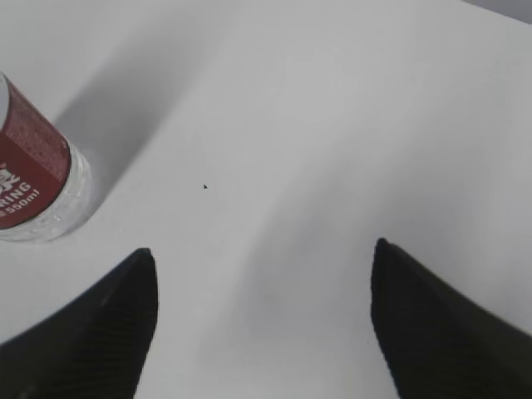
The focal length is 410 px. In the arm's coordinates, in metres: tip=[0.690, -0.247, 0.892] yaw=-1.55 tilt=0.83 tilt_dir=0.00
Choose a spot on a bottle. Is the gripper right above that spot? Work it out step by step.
Bottle: at (45, 174)
Going straight down, the gripper lands at: (257, 309)
Gap right in the picture ≈ -0.102 m
Gap up in the picture ≈ 0.059 m
Picture right, in the arm's axes = (cos(yaw), sin(yaw)) = (cos(-1.55), sin(-1.55)) = (0.021, -1.000)
Picture up, in the arm's axes = (-sin(yaw), cos(yaw)) = (1.000, 0.021)
Move = gap right * picture right + gap up * picture up = -0.102 * (0.021, -1.000) + 0.059 * (1.000, 0.021) = (0.057, 0.103) m
Goal = tip + move = (0.690, -0.247) + (0.057, 0.103) = (0.747, -0.144) m
Length of the move = sqrt(0.057^2 + 0.103^2) = 0.118 m
Lined up (within 0.02 m)? 0.118 >= 0.02, so no
